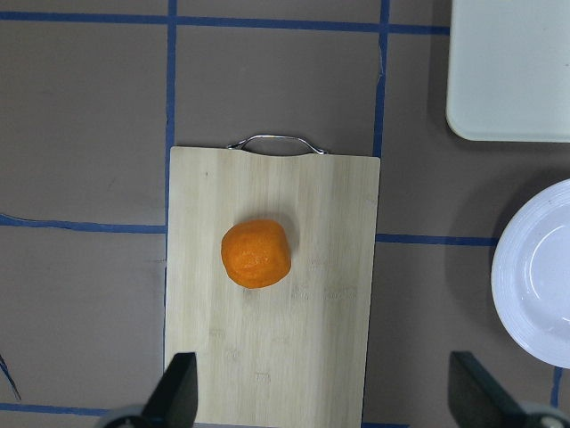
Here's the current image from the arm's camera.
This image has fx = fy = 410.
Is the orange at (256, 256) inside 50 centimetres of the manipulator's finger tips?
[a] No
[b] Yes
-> b
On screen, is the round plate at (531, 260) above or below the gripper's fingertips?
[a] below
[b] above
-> b
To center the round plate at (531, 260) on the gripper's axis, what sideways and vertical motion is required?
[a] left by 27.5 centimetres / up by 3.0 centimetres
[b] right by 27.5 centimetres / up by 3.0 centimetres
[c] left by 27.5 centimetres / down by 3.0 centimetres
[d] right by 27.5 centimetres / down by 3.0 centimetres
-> d
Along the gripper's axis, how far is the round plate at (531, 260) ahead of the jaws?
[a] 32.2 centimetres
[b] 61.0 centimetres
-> a
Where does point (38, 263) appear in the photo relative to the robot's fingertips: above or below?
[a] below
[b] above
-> b
